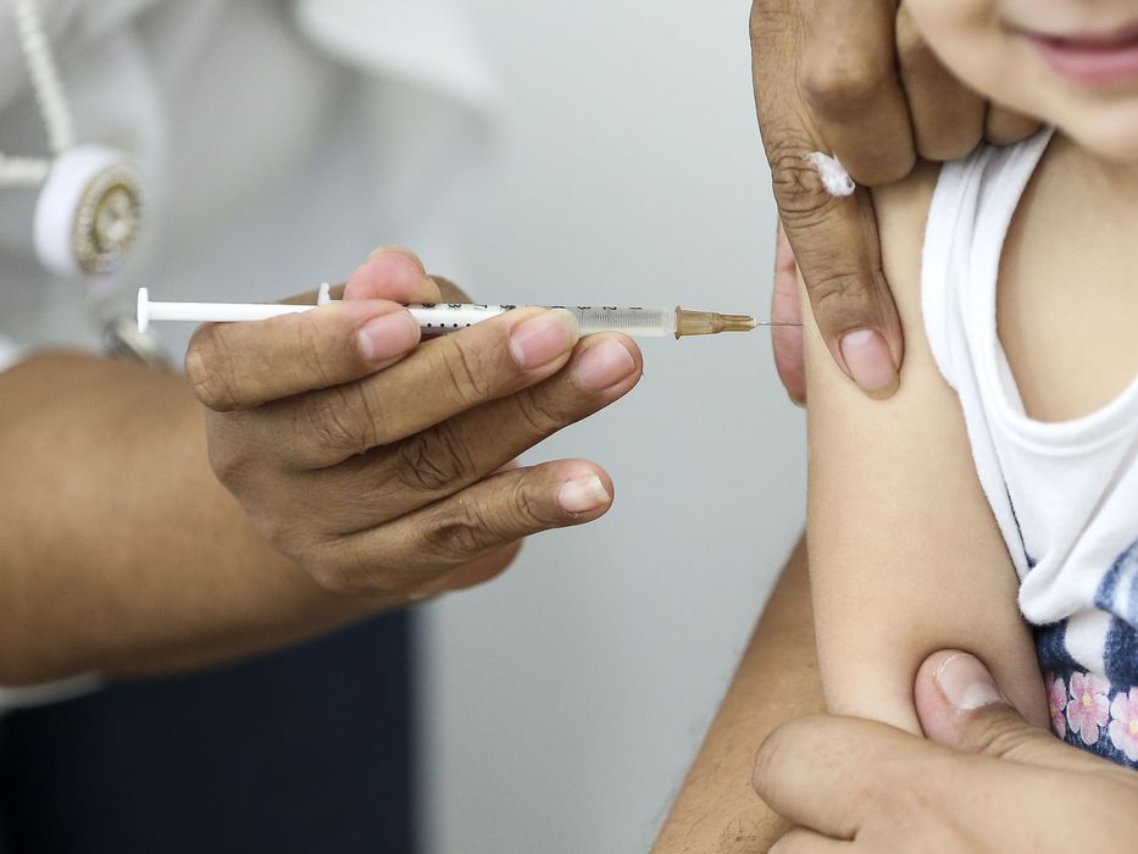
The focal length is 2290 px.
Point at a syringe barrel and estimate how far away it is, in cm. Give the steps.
Pixel: (584, 315)
Opposite edges: (412, 315), (672, 320)
Apparent span = √((672 − 412)² + (320 − 315)²) = 260 px
Physical span ≈ 6.3 cm
Depth = focal length × physical span / apparent span = 2290 × 6.3 / 260 = 55.5 cm
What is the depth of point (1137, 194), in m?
0.493
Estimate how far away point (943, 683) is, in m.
0.510
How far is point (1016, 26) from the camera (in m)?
0.445
